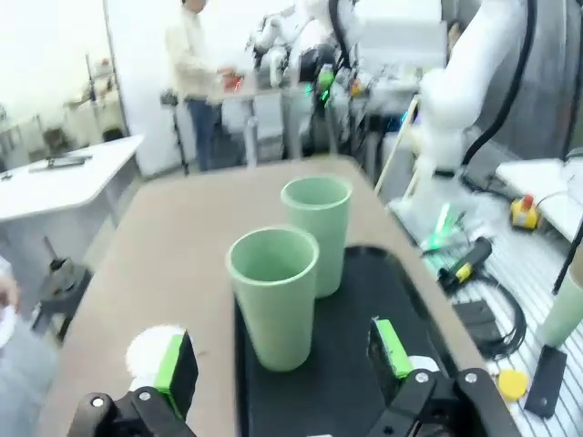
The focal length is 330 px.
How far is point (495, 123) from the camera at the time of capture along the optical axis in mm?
609

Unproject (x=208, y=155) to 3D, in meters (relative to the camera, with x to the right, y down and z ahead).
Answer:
(-0.564, -0.499, 2.304)

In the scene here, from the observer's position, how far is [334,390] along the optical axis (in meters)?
0.346

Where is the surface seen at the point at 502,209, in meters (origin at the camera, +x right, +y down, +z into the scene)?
(0.670, -0.046, 0.876)

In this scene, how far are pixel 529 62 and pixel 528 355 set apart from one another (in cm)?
298.0

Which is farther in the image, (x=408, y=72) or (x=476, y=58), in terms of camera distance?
(x=408, y=72)

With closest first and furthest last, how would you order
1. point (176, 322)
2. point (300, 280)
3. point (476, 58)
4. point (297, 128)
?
point (300, 280), point (176, 322), point (476, 58), point (297, 128)

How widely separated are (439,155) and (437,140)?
0.114 ft

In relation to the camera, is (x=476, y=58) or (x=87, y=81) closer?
(x=476, y=58)

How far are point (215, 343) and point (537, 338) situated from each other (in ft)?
1.989

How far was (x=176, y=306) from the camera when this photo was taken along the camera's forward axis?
485 mm

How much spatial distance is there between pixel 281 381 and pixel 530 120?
333.3 centimetres

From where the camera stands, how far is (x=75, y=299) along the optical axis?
48.82 inches

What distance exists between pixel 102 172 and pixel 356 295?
1007 millimetres

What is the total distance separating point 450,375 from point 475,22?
27.44 inches

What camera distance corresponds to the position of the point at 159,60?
275.3 centimetres

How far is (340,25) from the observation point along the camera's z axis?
0.572 meters

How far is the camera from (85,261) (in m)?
2.160

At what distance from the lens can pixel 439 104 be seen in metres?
0.628

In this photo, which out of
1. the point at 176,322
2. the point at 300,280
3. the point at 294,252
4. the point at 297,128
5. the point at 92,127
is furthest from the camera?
the point at 92,127

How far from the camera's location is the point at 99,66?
3.592 meters

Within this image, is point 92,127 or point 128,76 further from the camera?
point 92,127

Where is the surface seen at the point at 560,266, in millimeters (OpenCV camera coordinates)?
(711, 108, 641)
